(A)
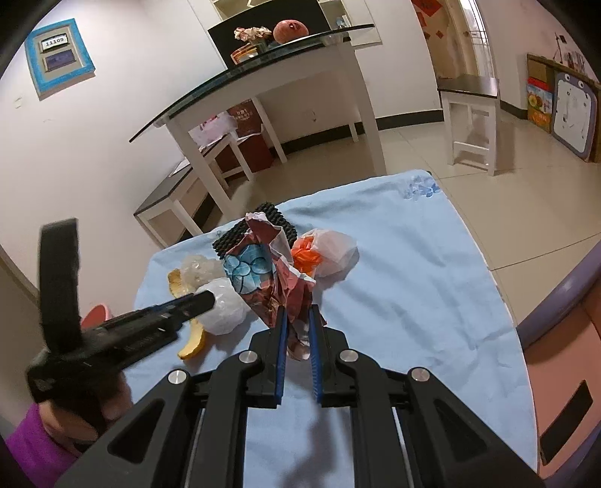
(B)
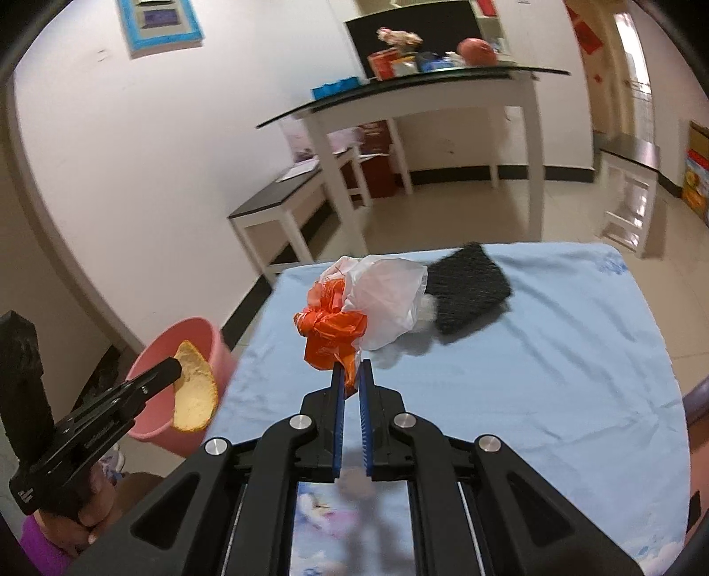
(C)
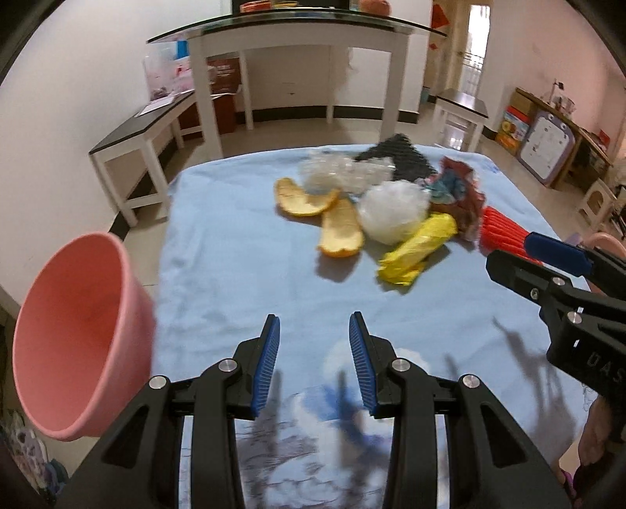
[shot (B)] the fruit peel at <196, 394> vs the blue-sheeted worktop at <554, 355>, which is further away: The blue-sheeted worktop, I'd say.
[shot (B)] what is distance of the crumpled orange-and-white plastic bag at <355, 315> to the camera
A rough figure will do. Somewhere near 5 in.
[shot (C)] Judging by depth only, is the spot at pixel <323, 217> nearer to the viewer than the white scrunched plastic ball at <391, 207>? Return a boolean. False
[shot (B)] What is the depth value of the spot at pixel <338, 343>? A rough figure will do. About 5 in.
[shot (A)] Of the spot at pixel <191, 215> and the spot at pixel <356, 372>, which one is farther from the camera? The spot at pixel <191, 215> is the farther one.
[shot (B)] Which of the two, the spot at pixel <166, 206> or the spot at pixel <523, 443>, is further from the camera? My answer is the spot at pixel <166, 206>.
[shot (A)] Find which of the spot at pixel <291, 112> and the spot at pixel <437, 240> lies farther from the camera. Probably the spot at pixel <291, 112>.
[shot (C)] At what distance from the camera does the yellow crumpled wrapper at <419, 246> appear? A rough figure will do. It's roughly 7 in from the lens.
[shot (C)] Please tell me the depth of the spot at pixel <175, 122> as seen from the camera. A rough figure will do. It's roughly 52 in from the lens.
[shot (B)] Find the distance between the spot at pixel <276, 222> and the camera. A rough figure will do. Maybe 54 in.
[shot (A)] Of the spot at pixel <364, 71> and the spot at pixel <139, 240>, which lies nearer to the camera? The spot at pixel <139, 240>.
